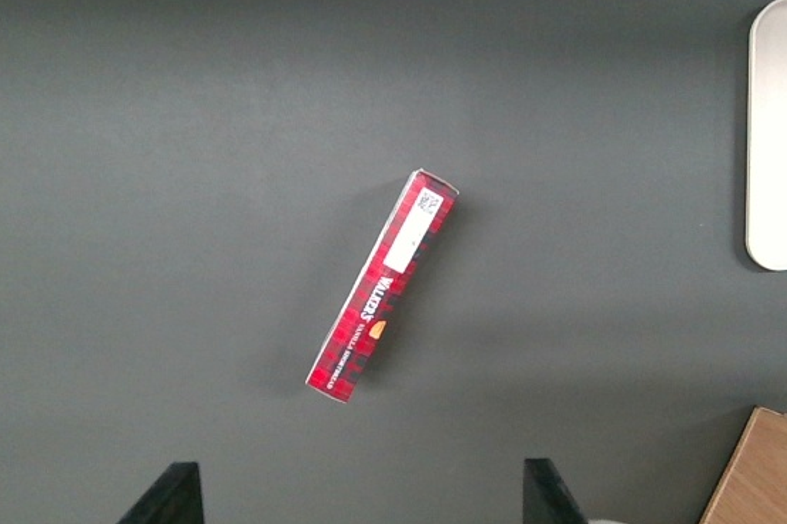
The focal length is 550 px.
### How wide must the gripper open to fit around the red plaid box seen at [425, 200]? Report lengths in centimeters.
The red plaid box seen at [425, 200]: about 3.9 centimetres.

